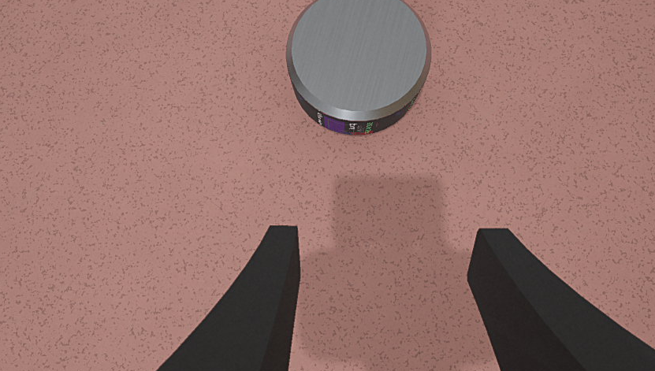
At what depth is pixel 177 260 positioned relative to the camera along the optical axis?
8.71 inches

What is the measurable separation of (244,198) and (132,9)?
0.16 m

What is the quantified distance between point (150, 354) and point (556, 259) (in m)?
0.25

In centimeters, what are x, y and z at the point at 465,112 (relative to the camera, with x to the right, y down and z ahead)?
(9.0, -4.8, 23.1)

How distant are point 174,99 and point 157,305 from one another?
132 millimetres

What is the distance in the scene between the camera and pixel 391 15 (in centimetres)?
20.6

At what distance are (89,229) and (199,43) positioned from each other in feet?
0.46

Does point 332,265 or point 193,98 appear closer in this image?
point 332,265

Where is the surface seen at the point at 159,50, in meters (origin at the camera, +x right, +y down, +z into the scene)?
(-0.116, -0.093, 0.246)

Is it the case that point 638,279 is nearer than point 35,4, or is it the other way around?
point 638,279

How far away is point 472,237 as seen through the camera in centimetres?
21.8

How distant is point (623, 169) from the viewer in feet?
0.73

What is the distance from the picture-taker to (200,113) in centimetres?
23.7

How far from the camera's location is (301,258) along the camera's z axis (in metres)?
0.22

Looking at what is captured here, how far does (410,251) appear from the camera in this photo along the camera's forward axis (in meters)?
0.22

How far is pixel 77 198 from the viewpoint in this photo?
23.0 cm

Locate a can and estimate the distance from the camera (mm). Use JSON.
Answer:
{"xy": [358, 61], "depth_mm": 202}

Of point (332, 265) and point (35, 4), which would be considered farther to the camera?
point (35, 4)
